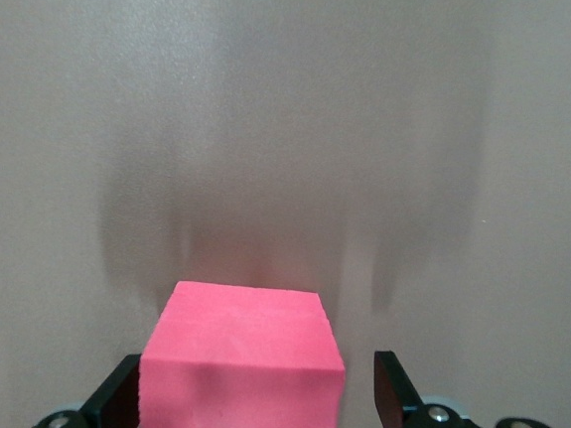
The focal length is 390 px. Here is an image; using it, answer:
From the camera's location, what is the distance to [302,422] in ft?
0.356

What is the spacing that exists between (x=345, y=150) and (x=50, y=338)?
149mm

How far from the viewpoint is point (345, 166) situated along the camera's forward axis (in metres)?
0.160

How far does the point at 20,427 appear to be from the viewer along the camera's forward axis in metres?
0.171

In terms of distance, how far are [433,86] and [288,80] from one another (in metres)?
0.059

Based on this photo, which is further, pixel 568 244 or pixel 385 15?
pixel 568 244

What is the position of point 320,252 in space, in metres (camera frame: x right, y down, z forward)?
(0.015, 0.017, 0.167)

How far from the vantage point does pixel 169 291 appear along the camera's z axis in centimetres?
16.5

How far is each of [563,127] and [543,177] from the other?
22 mm

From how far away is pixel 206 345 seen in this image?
0.114m

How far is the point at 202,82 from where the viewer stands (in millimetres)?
149

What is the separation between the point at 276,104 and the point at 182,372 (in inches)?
4.03

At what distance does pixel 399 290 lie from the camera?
17.4 centimetres

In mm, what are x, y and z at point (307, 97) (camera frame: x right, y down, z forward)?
(9, -46, 153)

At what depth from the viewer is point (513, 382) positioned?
7.50 inches

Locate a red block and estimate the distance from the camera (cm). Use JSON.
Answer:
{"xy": [244, 376], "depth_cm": 10.6}

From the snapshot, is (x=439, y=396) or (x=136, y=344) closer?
(x=136, y=344)
